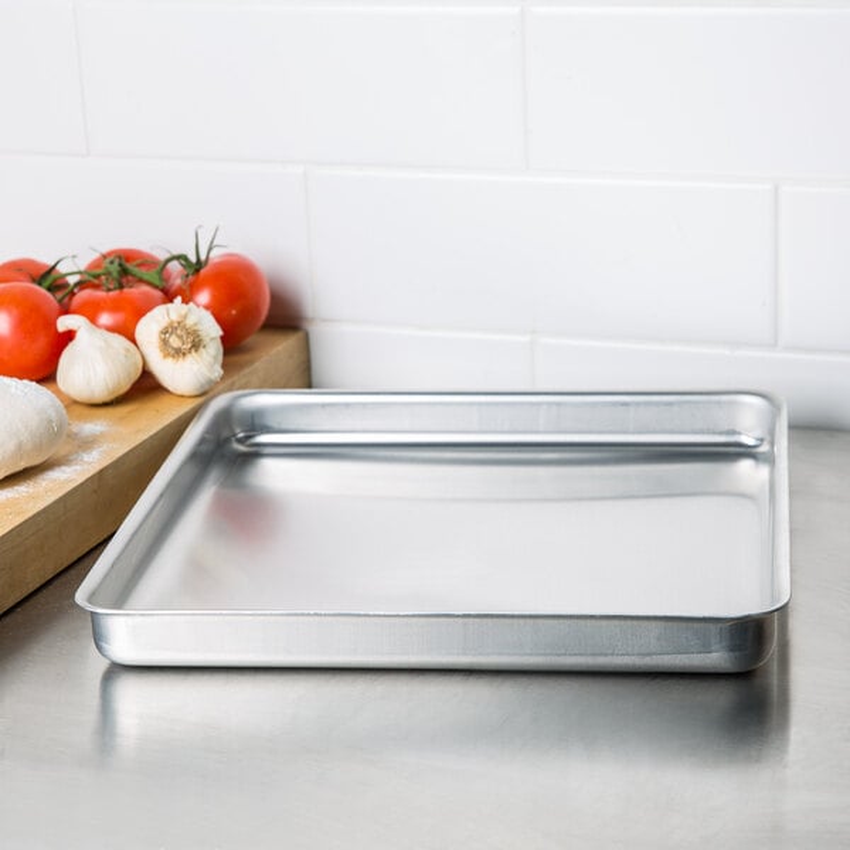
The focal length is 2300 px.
> camera distance: point (x=536, y=350) less than point (x=723, y=540)? Yes or no?
no
> In three-dimensional space, how far apart are the aluminum pan at (x=456, y=533) and the red tomato at (x=227, y=295)? Reply in plain English.
A string stretched from the aluminum pan at (x=456, y=533) to the red tomato at (x=227, y=295) would measure 0.8 feet.
> Point (x=318, y=170) is how far from the camera? Reply in plain English.
The image puts point (x=318, y=170) at a depth of 4.8 feet.
